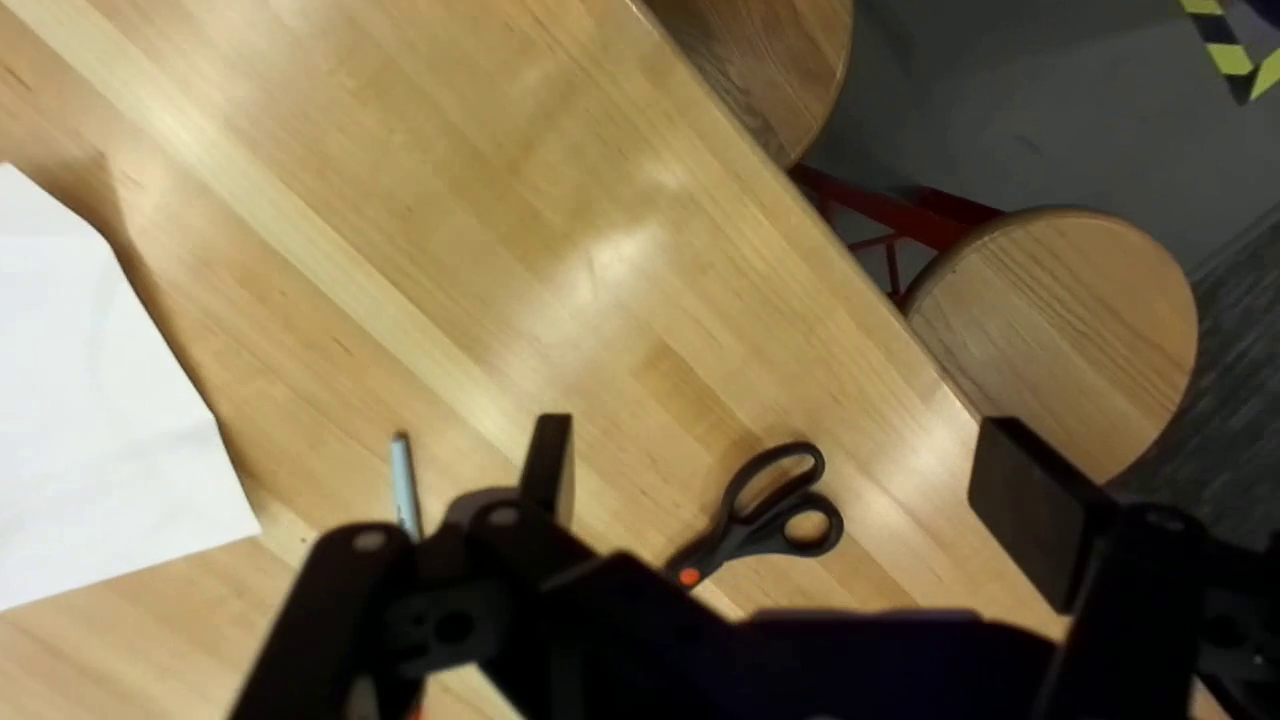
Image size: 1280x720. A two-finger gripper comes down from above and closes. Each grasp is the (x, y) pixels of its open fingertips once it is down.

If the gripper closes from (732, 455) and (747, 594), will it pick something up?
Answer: No

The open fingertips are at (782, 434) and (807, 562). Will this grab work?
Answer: Yes

